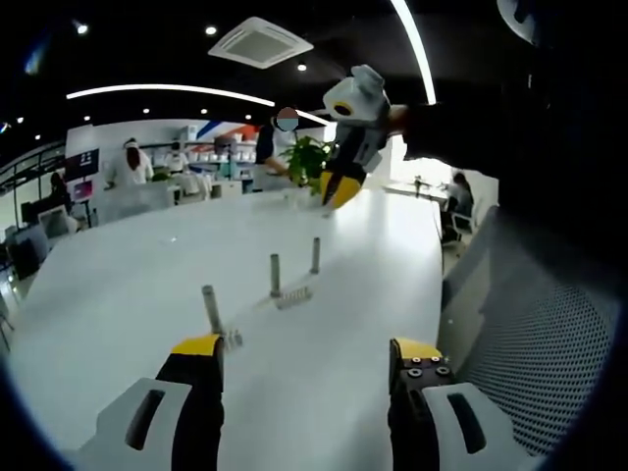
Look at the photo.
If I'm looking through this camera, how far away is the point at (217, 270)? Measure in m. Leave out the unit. 0.332
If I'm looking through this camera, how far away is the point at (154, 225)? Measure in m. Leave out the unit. 0.604
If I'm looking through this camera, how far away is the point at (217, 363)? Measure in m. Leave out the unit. 0.080
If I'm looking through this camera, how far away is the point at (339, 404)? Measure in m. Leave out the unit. 0.127
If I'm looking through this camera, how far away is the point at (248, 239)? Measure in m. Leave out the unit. 0.487
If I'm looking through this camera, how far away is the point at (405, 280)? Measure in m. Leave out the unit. 0.326
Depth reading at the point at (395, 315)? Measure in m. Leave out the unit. 0.239
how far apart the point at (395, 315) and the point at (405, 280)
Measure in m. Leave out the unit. 0.106
